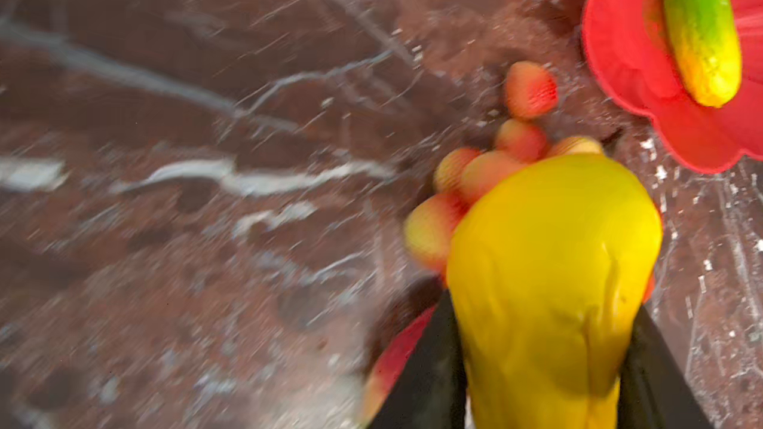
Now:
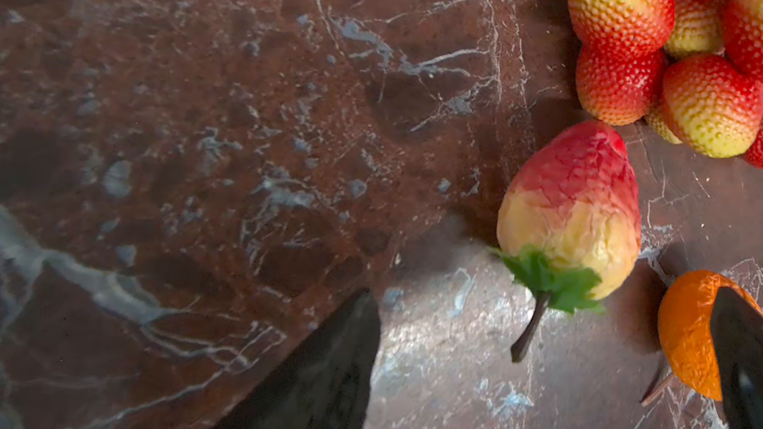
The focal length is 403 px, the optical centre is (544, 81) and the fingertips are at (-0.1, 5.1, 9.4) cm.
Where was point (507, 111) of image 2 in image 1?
[386, 295]
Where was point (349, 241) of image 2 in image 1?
[260, 411]
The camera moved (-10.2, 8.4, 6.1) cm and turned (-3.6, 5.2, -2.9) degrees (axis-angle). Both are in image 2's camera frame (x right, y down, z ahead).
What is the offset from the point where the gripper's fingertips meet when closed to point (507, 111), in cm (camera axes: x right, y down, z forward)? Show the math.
Same point in image 1: (386, 295)
Lens distortion: small
Without the rotation = (386, 295) rotated by (3.6, -5.2, 2.9) degrees = (337, 262)
Parallax in x = 337 - 507 = -170 px
Pixels from centre = 337 - 544 = -207 px
Depth = (focal length * move right - pixels from centre * move ahead) / parallax = (403 * (-10.2) - (-207) * 6.1) / (-170) = (-4110.6 - (-1262.7)) / (-170) = -2847.9 / (-170) = 16.8 cm
Right of the camera = (x - centre x) * depth / focal length = (507 - 544) * 16.8 / 403 = -1.5 cm
Down from the camera = (y - centre y) * depth / focal length = (111 - 81) * 16.8 / 403 = 1.3 cm
From the fingertips = (right, down, depth) - fingertips = (-1.5, 1.3, 16.8) - (-0.1, 5.1, 9.4) = (-1.4, -3.8, 7.4) cm
Between the fingers? no
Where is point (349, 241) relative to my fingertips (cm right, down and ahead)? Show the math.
Same point in image 1: (260, 411)
Lens distortion: small
Without the rotation = (260, 411) rotated by (3.6, -5.2, 2.9) degrees = (201, 377)
Parallax in x = 201 - 349 = -148 px
Pixels from centre = 201 - 544 = -343 px
Depth = (focal length * move right - pixels from centre * move ahead) / parallax = (403 * (-10.2) - (-343) * 6.1) / (-148) = (-4110.6 - (-2092.3)) / (-148) = -2018.3 / (-148) = 13.6 cm
Right of the camera: about -6.6 cm
Down from the camera: about 5.0 cm
From the fingertips = (right, down, depth) - fingertips = (-6.6, 5.0, 13.6) - (-0.1, 5.1, 9.4) = (-6.5, -0.1, 4.2) cm
Between the fingers? no
